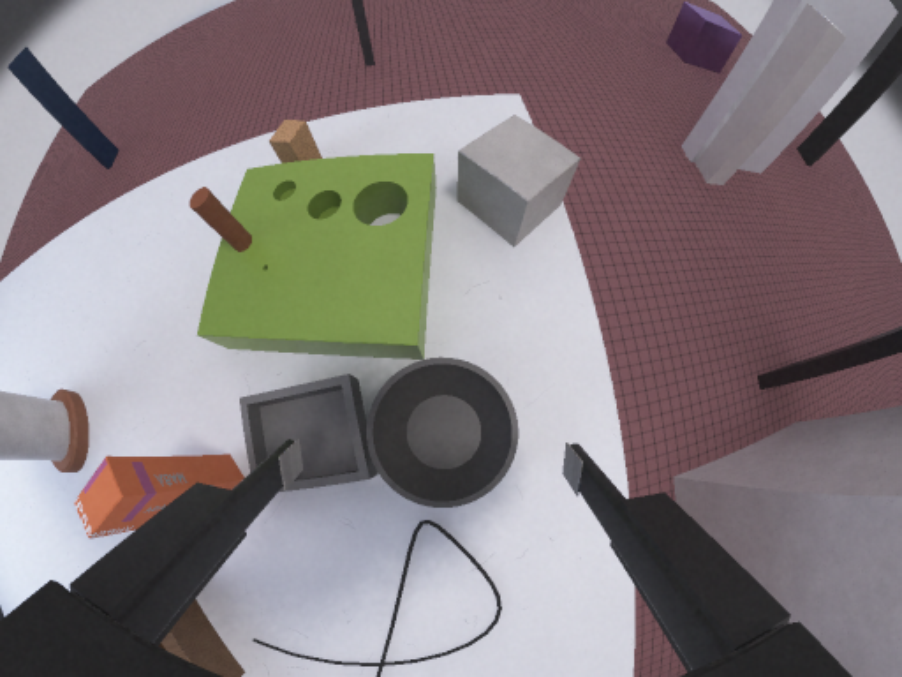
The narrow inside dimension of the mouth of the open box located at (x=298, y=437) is 53 millimeters.
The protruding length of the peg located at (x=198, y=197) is 58 millimeters.
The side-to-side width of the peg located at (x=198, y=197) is 15 millimeters.
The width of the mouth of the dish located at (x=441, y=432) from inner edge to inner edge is 76 millimeters.
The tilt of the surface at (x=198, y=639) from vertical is 0 deg.
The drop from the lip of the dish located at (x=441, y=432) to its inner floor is 33 millimeters.
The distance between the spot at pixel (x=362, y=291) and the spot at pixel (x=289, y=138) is 148 millimeters.
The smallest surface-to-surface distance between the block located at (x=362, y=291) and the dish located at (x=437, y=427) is 8 millimeters.
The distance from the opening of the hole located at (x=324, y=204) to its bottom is 21 millimeters.
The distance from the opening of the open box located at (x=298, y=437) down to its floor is 17 millimeters.
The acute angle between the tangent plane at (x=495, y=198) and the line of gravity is 0 deg.
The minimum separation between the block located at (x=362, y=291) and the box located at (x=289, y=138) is 11 millimeters.
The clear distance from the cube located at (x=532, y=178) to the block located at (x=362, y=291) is 18 millimeters.
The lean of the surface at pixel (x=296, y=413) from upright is 90 deg.
